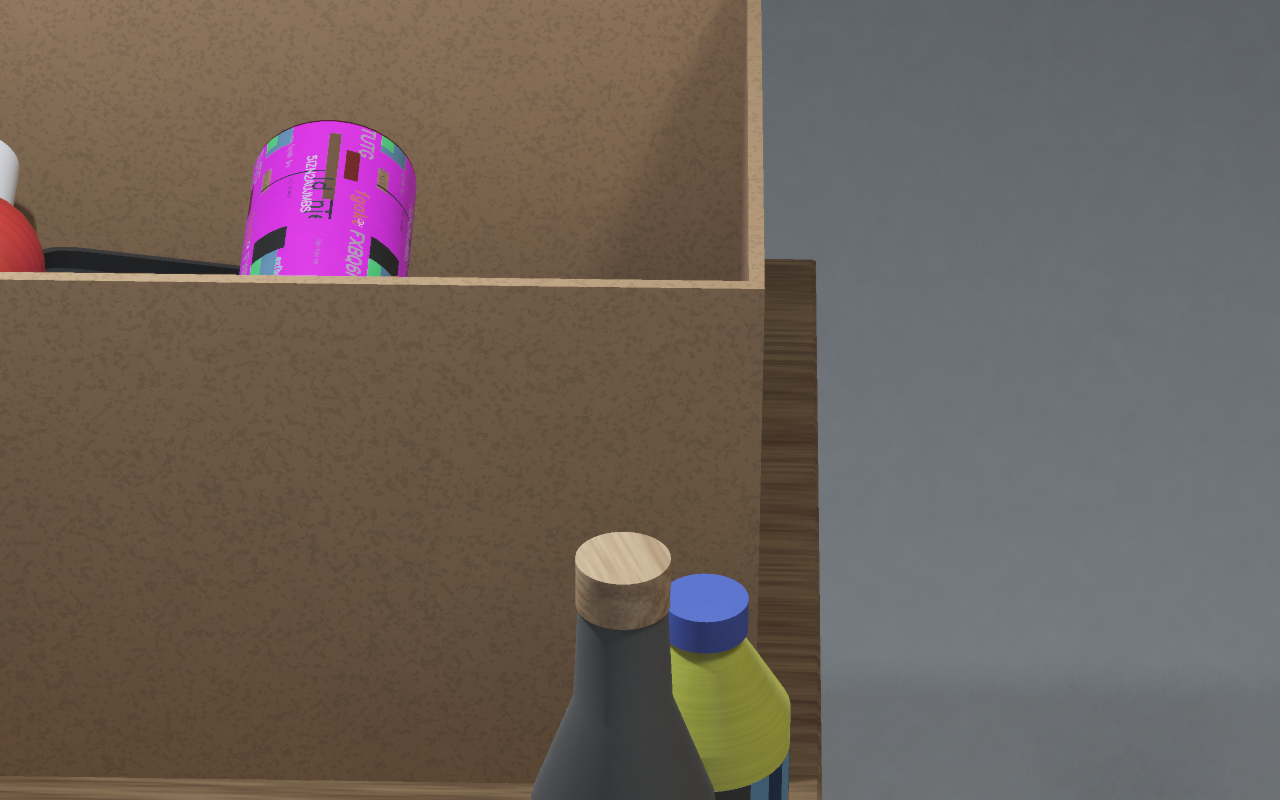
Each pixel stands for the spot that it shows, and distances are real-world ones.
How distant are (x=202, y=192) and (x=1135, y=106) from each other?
6.953 feet

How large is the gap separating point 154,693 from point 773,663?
25.4 cm

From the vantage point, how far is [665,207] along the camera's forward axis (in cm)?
171.8

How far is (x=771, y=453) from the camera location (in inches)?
67.79

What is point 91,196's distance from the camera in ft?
5.646

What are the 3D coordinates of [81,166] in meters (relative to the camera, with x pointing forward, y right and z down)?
(1.713, -0.243, -0.102)

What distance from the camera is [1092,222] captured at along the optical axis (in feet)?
11.569

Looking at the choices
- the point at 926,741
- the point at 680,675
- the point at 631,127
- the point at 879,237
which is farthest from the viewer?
the point at 879,237

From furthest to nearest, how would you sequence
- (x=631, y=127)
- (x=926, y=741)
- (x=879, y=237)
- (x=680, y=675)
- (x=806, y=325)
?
(x=879, y=237)
(x=926, y=741)
(x=806, y=325)
(x=631, y=127)
(x=680, y=675)

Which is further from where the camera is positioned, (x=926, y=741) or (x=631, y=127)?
(x=926, y=741)

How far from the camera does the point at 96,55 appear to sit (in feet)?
5.529

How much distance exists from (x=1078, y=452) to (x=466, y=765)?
1735mm

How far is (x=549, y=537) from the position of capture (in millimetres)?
1456

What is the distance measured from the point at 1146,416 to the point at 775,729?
1913 mm

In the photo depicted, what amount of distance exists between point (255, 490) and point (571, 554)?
0.119 meters

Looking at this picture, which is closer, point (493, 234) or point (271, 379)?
point (271, 379)

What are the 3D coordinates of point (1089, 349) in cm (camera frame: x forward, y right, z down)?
(333.3, 38.1, -4.3)

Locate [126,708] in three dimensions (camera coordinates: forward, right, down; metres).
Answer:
(1.501, -0.196, 0.118)

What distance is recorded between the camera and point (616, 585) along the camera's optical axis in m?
1.218

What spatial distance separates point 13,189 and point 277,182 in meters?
0.168

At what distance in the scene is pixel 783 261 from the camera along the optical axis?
1870 millimetres

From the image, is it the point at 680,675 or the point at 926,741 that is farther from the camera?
the point at 926,741

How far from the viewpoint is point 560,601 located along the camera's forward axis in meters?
1.471
